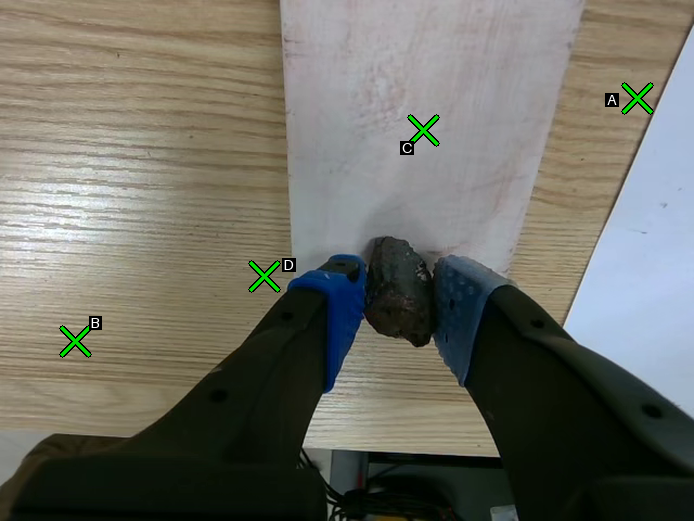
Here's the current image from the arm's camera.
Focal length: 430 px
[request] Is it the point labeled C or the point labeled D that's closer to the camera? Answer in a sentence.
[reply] Checking the point labeled C against the point labeled D, the one with less depth is the point labeled C.
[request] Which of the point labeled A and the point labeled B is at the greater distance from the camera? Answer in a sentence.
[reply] Of the point labeled A and the point labeled B, the one farther from the camera is the point labeled B.
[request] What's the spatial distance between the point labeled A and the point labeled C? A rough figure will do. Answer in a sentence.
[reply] The distance from the point labeled A to the point labeled C is 5 cm.
